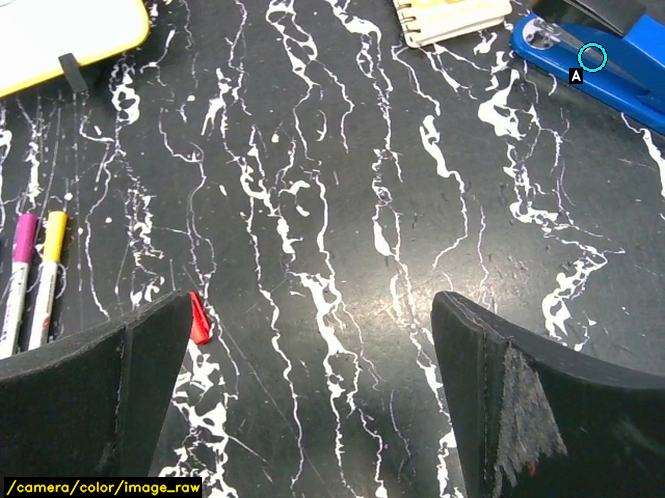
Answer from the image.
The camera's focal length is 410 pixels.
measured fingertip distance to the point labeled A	0.28 meters
